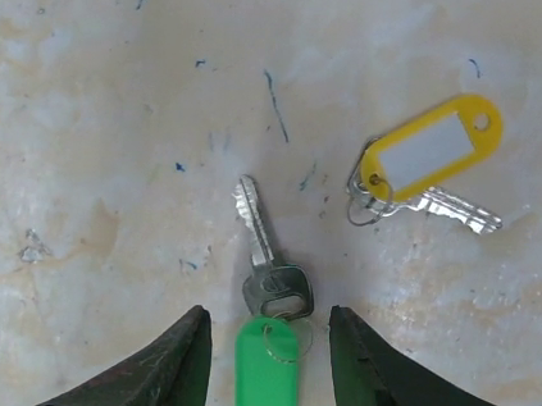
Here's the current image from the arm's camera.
Query: If the yellow tag at (429,167) gets towed away from the middle of the image, which side goes first, right or left?
Options: right | left
Result: right
Query: Keeping the green tag at (267,378) visible while masking the yellow tag at (429,167), from which side of the image should a card slide in: right or left?
Options: right | left
Result: right
